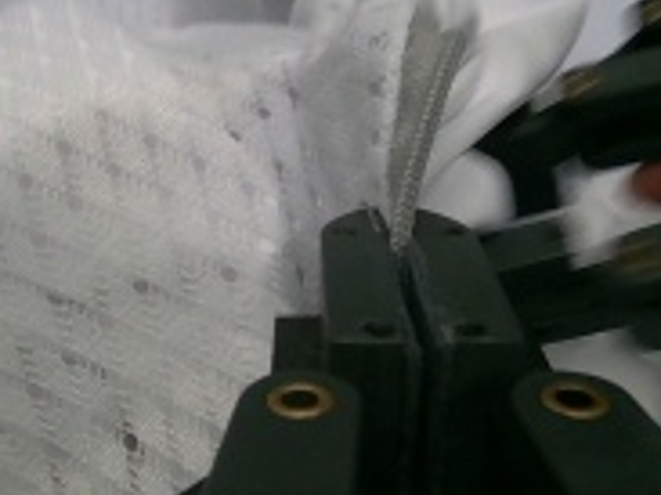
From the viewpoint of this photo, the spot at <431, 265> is 9.3 cm away.
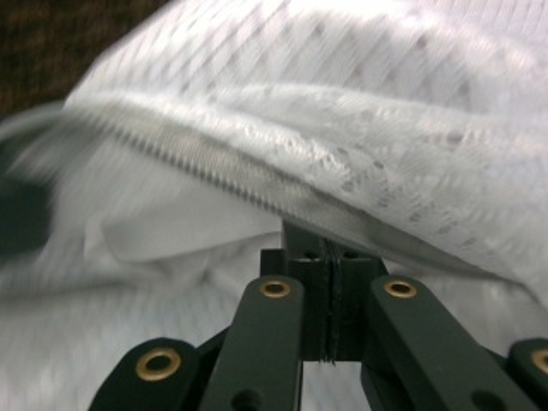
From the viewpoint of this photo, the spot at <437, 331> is 6.1 cm away.
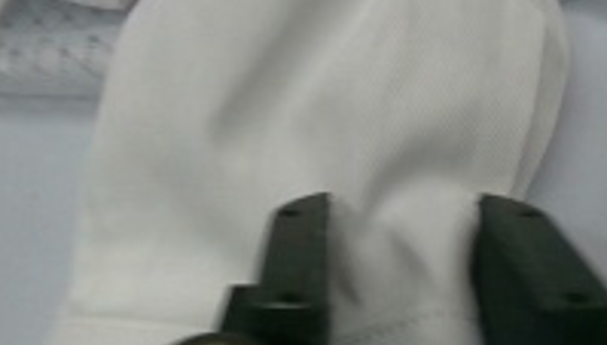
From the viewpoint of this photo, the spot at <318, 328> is 7.6 cm away.
